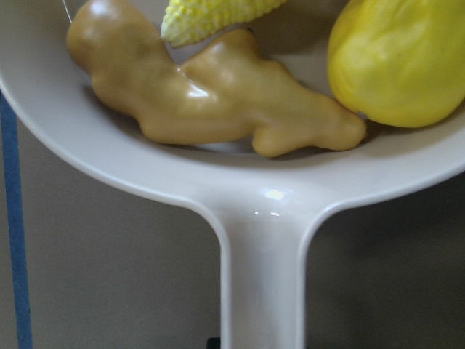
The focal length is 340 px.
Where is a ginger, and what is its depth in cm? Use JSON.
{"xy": [219, 102], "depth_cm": 13.7}
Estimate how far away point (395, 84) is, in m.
0.121
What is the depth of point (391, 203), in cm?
17.3
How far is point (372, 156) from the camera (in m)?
0.139
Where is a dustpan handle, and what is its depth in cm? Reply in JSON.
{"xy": [261, 276], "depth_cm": 11.7}
